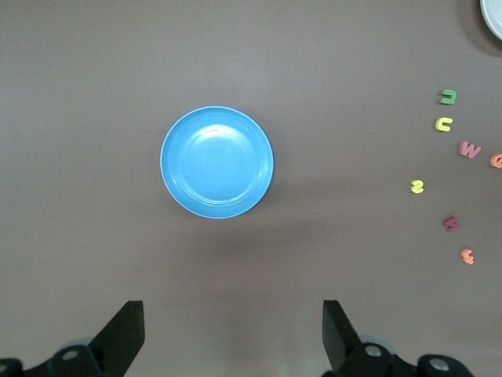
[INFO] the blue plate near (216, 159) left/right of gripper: Left.
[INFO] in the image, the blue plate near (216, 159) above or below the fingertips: Above.
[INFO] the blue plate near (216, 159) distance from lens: 54.5cm.
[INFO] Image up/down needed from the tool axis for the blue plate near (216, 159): Up.
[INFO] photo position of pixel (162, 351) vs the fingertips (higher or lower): Lower.
